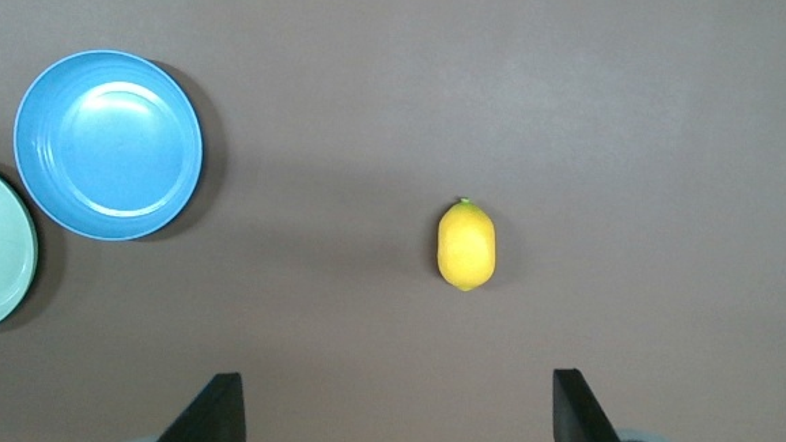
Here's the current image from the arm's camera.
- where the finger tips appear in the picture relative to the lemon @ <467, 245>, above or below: below
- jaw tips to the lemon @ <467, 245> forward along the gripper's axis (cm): 34.4
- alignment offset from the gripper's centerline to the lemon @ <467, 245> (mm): 46 right, then 38 down
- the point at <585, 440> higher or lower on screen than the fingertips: lower
